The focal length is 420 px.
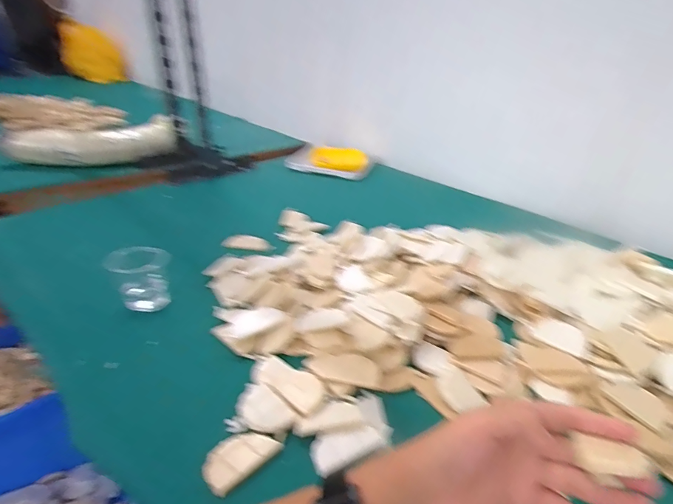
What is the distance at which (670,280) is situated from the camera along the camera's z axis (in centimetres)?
56.0

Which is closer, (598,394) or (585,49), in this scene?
(598,394)

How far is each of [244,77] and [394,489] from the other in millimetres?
1275

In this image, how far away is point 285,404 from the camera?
0.441 meters

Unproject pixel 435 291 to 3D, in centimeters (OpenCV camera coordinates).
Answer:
(14.5, 5.9, 59.3)

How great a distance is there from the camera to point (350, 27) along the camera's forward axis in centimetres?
141.2

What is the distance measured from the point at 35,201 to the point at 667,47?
1.495 meters

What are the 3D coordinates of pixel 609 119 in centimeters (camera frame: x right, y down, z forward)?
(69.7, -33.3, 103.3)

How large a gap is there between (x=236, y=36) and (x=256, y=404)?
1099mm

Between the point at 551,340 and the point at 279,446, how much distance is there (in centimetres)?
36.3

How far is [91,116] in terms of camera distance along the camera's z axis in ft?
5.607

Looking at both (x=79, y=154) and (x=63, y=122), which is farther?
(x=63, y=122)

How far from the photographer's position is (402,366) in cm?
50.2

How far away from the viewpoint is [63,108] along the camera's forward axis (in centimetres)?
163.1

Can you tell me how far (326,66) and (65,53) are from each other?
173.4cm

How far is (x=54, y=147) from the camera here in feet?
3.787

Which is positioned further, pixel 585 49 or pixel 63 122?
pixel 63 122

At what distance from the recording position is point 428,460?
0.279 m

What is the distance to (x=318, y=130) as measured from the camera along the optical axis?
5.138 feet

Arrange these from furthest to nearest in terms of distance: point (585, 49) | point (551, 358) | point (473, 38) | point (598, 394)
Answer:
point (473, 38), point (585, 49), point (551, 358), point (598, 394)

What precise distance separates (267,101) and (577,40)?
0.901 meters

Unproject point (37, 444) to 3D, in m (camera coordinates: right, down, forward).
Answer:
(-0.584, 0.383, 0.862)

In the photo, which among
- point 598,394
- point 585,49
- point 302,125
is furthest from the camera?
point 302,125
